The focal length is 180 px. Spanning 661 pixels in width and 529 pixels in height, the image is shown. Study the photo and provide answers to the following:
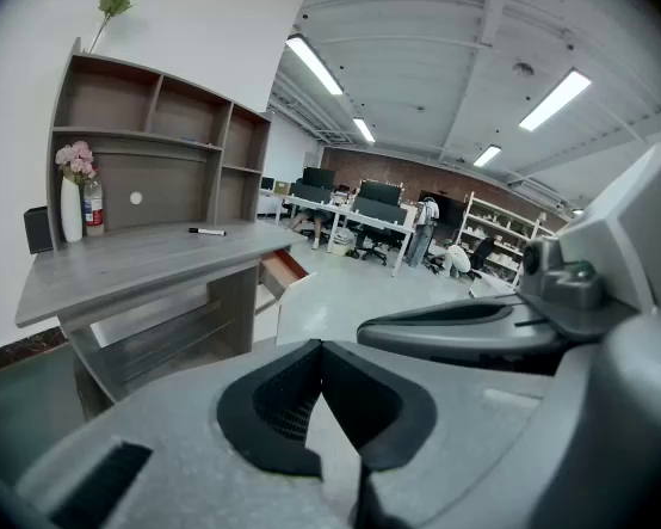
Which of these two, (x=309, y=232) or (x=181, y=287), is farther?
(x=309, y=232)

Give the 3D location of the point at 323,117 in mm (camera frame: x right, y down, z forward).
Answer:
(-177, -4584, 4585)

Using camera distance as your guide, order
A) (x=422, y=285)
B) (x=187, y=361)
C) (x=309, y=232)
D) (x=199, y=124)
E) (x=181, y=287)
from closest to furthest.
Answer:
1. (x=181, y=287)
2. (x=199, y=124)
3. (x=187, y=361)
4. (x=422, y=285)
5. (x=309, y=232)

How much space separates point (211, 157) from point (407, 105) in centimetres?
459.3

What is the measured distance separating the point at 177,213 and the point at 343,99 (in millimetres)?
4742

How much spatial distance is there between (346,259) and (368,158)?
15.799 feet

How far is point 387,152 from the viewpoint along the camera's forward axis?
5.865 m

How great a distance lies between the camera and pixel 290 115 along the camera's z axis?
14.152ft

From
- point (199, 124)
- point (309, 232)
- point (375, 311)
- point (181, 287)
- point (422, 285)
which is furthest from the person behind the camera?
point (309, 232)

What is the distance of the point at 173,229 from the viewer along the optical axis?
700 millimetres

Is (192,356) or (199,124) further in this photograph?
(192,356)

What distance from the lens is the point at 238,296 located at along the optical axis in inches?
38.70

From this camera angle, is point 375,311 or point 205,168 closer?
point 205,168

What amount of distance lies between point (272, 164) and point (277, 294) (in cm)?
507.4

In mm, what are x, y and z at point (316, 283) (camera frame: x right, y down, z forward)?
(-192, 270, 2516)

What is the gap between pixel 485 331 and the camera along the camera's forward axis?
0.246 feet

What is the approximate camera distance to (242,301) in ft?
3.205

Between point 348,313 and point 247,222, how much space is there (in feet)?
4.893

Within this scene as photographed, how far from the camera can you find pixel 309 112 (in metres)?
4.526

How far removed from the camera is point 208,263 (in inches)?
22.91

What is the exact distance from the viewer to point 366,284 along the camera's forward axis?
9.320ft

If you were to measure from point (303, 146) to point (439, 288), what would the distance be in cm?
611.3

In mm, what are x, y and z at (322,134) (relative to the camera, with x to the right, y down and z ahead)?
(-266, -4898, 5780)
